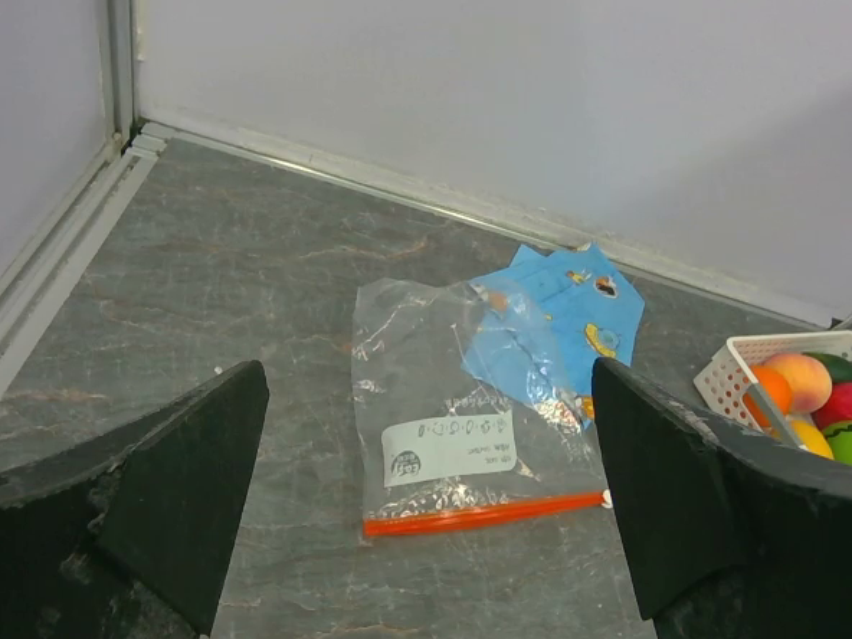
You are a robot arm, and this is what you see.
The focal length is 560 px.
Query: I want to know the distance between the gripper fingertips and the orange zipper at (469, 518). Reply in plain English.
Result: Something like 36.8 centimeters.
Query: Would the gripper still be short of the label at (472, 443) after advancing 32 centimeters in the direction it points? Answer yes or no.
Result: no
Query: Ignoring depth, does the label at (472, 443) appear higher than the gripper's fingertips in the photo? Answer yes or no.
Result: No.
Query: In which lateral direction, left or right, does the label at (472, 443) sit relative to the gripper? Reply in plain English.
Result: right
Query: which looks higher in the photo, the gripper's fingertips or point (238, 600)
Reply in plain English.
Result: The gripper's fingertips are higher in the photo.
